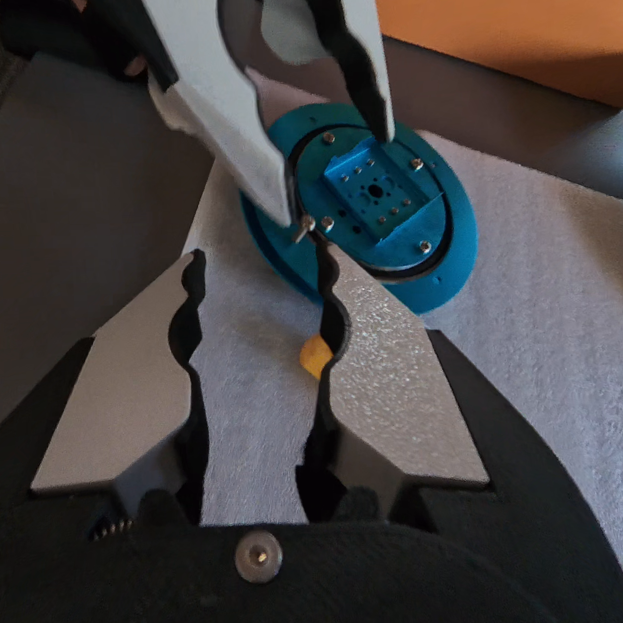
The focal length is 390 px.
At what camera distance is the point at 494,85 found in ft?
0.92

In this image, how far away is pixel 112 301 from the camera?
0.16 meters

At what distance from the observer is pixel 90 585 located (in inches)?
1.86

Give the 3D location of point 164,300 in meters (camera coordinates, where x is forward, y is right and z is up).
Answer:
(0.101, -0.040, 0.004)

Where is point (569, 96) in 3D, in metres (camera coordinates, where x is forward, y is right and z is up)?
(0.301, 0.187, 0.161)

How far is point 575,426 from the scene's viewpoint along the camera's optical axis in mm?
214

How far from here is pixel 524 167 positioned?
26.1cm

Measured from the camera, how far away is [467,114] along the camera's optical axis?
10.42 inches

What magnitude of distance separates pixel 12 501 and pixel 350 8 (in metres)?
0.17

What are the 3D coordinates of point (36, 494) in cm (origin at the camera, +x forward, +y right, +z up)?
(5.9, -4.4, -2.8)

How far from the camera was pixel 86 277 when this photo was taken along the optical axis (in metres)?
0.16

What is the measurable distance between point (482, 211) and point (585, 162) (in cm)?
10.3

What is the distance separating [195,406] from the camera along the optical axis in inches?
2.95

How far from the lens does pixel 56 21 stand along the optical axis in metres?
0.17
